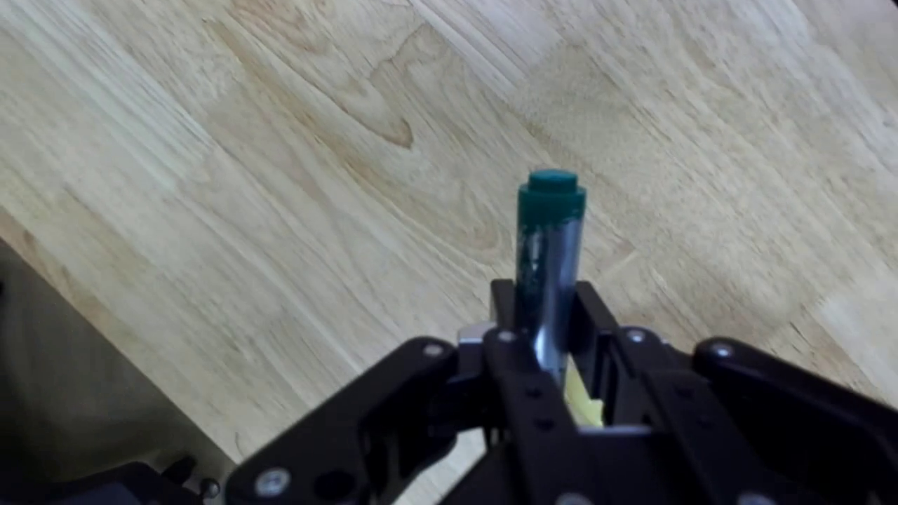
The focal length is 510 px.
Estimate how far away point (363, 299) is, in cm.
35.4
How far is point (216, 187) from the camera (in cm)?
35.0
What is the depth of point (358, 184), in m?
0.34
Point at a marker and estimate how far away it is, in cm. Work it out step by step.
Position in the image: (550, 195)
Edge pixels: (516, 273), (575, 280)
Apparent size = √((575 − 516)² + (280 − 273)²) = 59 px
True size ≈ 1.7 cm
Distance = focal length × true size / apparent size = 510 × 1.7 / 59 = 14.7 cm
